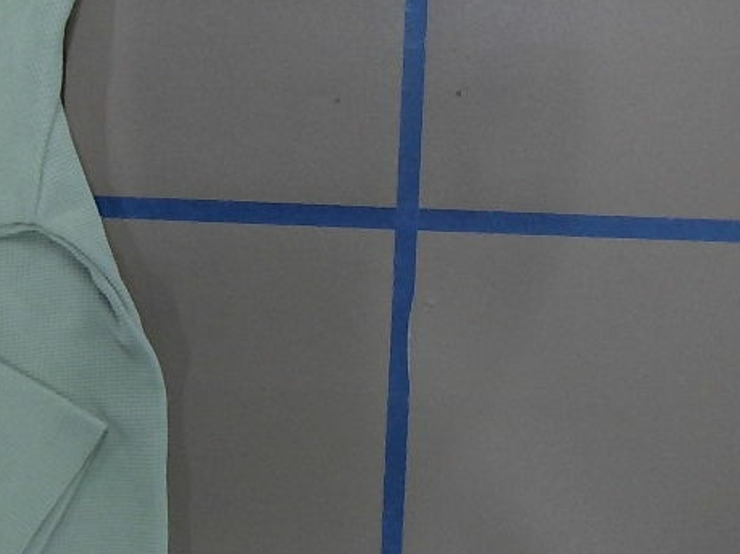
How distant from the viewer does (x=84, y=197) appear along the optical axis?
336 millimetres

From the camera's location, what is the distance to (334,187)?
0.337 m

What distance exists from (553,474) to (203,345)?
0.169 m

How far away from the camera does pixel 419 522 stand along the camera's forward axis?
34.1 centimetres

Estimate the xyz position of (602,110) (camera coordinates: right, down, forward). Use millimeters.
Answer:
(105, -75, 329)

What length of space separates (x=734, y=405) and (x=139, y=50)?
31.3 cm

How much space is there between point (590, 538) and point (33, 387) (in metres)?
0.261

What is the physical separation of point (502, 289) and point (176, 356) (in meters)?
0.151

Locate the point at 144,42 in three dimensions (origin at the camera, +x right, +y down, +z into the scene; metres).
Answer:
(-0.102, -0.106, 0.339)

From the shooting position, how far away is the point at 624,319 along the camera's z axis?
33.2cm

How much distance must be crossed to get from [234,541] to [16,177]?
19.0 centimetres

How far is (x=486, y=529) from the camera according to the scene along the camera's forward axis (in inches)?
13.38

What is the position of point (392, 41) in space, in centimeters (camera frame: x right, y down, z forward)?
(1.0, -10.7, 33.3)

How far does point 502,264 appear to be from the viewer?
334 mm

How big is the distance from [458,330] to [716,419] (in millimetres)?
124

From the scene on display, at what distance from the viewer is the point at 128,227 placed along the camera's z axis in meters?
0.343

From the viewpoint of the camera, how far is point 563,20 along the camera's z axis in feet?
1.075

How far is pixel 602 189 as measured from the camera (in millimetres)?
330
